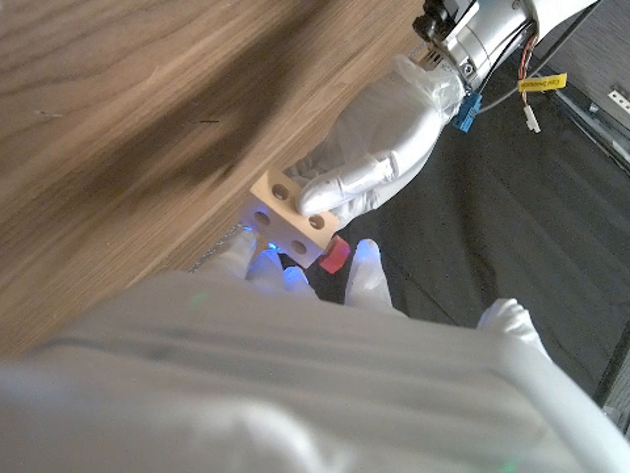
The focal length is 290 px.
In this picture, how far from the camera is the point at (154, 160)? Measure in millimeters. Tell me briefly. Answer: The scene depth at the point at (154, 160) is 263 mm.
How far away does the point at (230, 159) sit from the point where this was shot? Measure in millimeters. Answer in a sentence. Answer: The point at (230, 159) appears at a camera distance of 340 mm.
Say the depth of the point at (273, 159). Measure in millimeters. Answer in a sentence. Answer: Relative to the camera, the point at (273, 159) sits at a depth of 414 mm.
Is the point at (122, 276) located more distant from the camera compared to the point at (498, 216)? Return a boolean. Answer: false
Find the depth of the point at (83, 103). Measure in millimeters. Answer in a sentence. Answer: Looking through the camera, the point at (83, 103) is about 195 mm away.
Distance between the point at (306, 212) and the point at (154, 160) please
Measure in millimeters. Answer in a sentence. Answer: The estimated distance from the point at (154, 160) to the point at (306, 212) is 146 mm.
